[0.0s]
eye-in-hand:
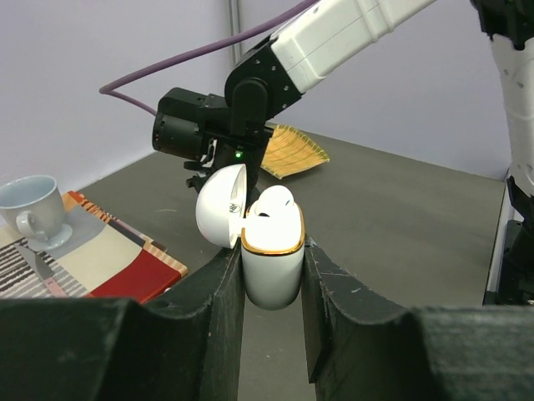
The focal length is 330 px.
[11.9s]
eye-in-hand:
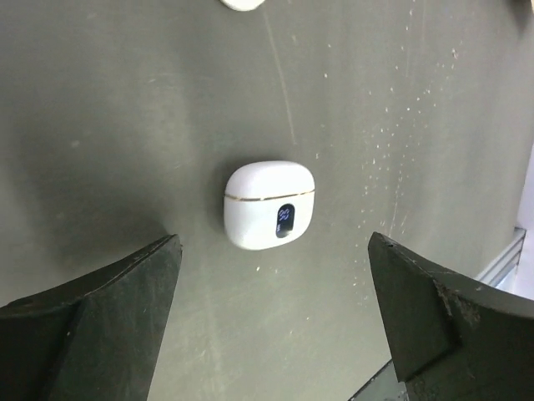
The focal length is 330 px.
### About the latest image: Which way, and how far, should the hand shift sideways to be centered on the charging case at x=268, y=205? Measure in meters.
left 0.002

